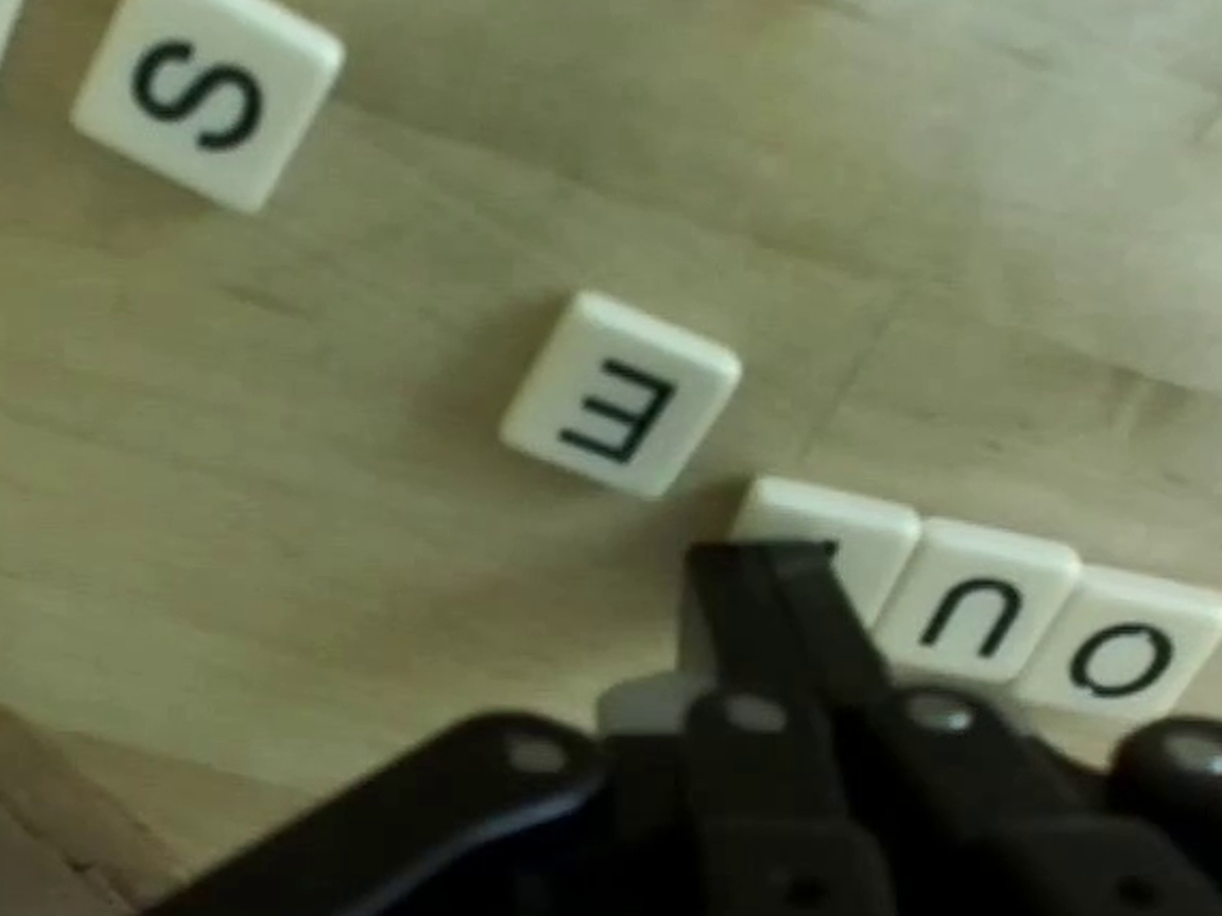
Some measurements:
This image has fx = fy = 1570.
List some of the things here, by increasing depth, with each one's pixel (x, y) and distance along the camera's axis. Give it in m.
1. white letter tile: [621, 397], 0.162 m
2. white letter tile: [974, 602], 0.173 m

